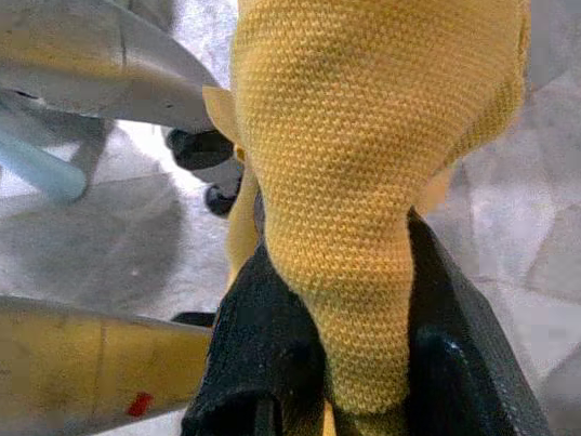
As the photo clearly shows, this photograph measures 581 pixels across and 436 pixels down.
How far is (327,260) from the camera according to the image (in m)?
0.06

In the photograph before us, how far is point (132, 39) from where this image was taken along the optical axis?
0.36 meters

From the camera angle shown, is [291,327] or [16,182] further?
[16,182]

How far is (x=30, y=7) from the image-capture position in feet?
0.94

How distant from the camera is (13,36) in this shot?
28.7cm

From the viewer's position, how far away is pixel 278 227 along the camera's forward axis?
61mm

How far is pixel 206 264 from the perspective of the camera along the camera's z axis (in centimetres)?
83.8

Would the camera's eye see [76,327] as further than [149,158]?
No

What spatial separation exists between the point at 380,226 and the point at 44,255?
40.85 inches

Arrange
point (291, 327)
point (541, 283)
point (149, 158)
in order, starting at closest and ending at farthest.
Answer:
1. point (291, 327)
2. point (541, 283)
3. point (149, 158)

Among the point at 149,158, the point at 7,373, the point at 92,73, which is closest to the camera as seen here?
the point at 7,373

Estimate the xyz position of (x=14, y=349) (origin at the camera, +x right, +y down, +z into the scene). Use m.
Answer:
(-0.139, 0.067, 0.230)

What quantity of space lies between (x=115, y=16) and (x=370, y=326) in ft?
1.21

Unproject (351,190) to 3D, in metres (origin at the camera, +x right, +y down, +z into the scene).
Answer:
(0.008, -0.004, 0.057)

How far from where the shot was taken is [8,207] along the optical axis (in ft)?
3.33

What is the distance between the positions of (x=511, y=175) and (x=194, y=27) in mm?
782

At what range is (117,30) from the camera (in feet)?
1.14

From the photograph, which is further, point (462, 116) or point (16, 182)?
point (16, 182)

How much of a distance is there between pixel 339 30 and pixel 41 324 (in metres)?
0.26

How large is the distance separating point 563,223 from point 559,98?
264 millimetres

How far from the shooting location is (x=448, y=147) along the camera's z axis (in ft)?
0.20

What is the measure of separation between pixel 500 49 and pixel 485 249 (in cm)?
80.3

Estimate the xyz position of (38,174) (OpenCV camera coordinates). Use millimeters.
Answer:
(-516, -89, 912)
